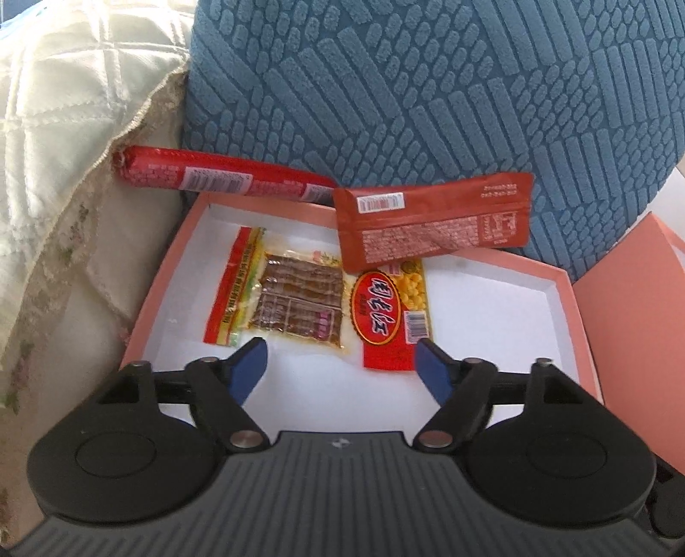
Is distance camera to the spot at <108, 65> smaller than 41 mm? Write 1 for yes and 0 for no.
0

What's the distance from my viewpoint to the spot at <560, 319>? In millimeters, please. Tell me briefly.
Somewhere near 245 mm.

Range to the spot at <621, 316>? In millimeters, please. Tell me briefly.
Close to 202 mm.

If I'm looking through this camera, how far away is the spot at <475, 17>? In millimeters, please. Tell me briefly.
Somewhere near 119 mm.

